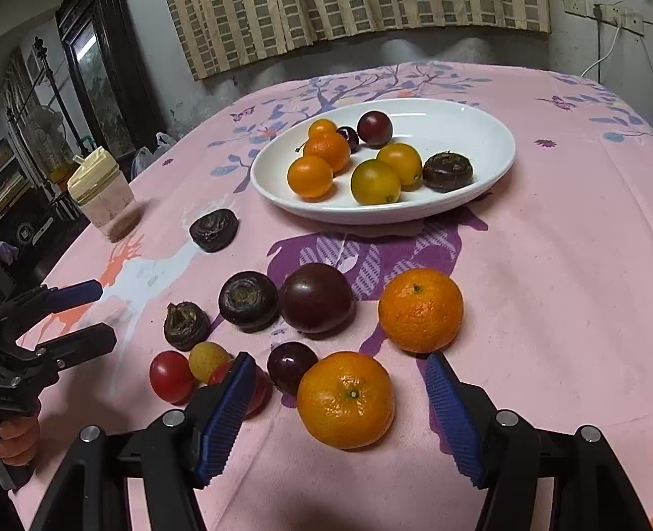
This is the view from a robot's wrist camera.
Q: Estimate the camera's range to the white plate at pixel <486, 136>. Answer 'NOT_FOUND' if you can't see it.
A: 27.0 centimetres
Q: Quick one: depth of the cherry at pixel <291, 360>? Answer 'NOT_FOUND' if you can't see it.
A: 14.3 centimetres
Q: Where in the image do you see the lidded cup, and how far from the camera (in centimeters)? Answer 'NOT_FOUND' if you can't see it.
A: <104, 196>, 32.8 centimetres
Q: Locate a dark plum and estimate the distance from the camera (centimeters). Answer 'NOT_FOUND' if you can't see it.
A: <318, 297>, 16.1 centimetres
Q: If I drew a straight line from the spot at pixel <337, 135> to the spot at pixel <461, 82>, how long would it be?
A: 36.0 centimetres
